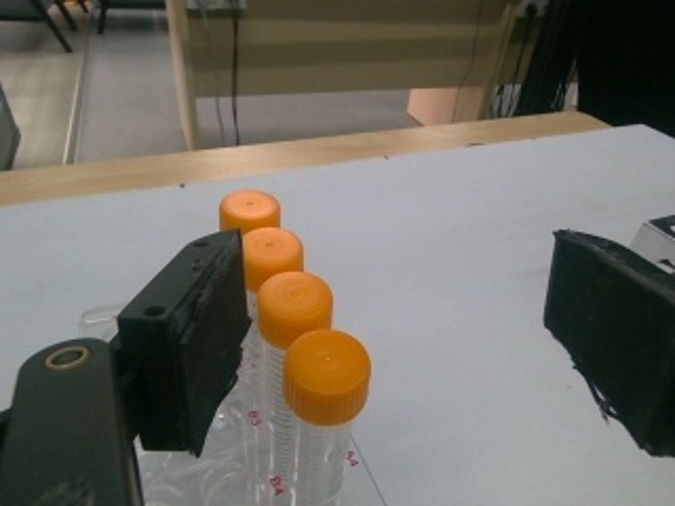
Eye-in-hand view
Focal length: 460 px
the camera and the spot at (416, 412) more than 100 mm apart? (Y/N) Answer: Y
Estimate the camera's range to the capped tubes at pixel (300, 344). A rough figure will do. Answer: about 110 mm
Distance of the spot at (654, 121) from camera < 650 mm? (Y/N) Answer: N
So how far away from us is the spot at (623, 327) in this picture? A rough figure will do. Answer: about 77 mm
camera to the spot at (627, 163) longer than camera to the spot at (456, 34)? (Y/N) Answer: N
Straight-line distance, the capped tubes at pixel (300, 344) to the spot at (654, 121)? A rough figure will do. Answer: about 1397 mm
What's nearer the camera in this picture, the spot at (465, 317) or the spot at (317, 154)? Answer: the spot at (465, 317)
